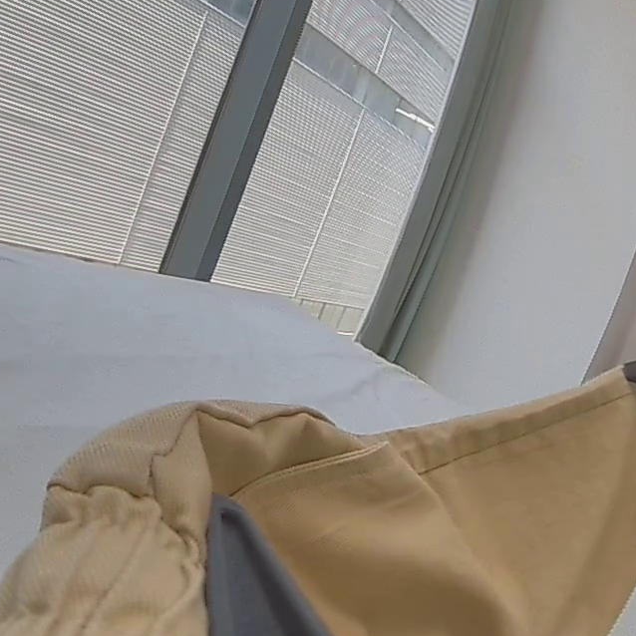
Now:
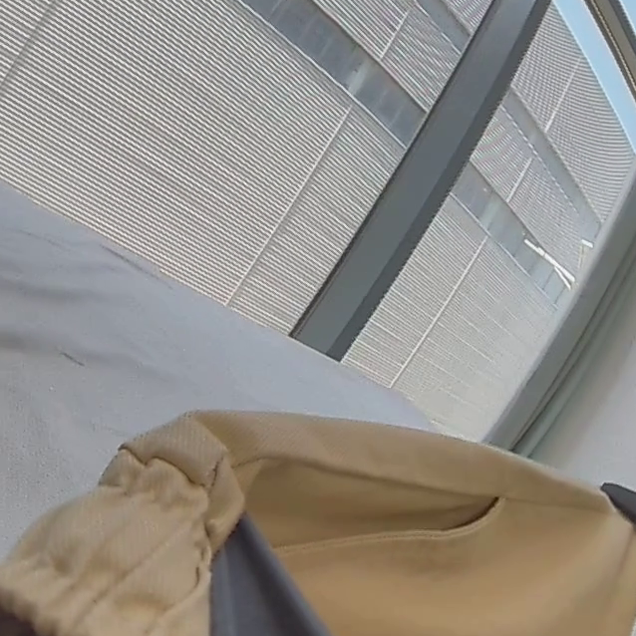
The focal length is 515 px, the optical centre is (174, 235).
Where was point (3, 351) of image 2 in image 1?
out of view
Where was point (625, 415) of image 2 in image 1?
[498, 263]
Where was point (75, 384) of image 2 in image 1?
out of view
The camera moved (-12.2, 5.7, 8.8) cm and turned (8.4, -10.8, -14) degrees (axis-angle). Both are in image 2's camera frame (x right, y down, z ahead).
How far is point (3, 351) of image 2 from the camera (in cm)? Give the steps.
Match in image 1: out of view, so can't triangulate
Depth ~ 35.0 cm
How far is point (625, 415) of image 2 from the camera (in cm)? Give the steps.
Match in image 1: (498, 263)
Lens distortion: too large to triangulate
Depth ~ 143.7 cm
